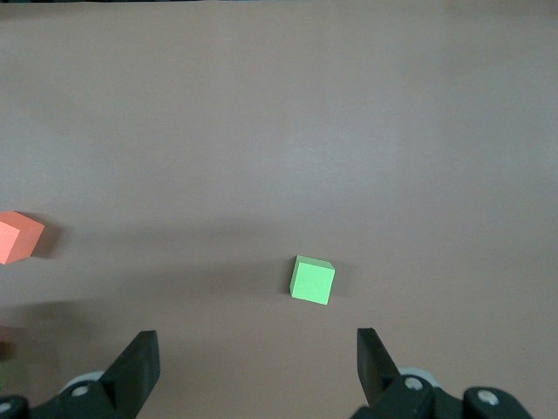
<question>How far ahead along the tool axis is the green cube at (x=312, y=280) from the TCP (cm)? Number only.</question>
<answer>37.5</answer>
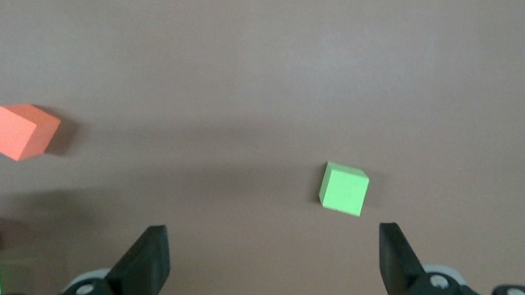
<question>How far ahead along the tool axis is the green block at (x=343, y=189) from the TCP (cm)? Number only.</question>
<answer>37.2</answer>
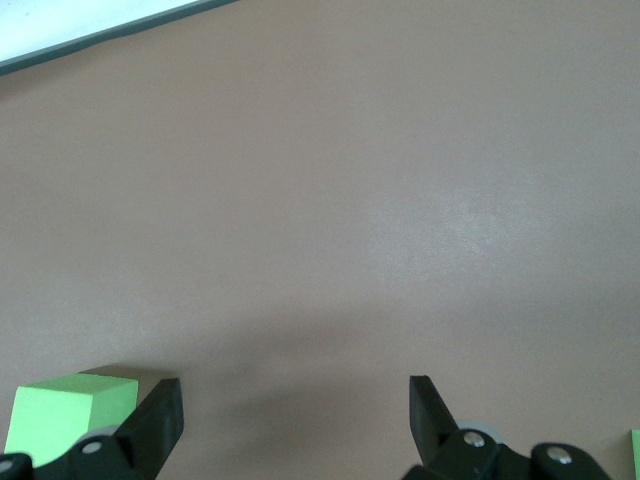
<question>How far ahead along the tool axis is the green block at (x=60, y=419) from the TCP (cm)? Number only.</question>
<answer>10.4</answer>
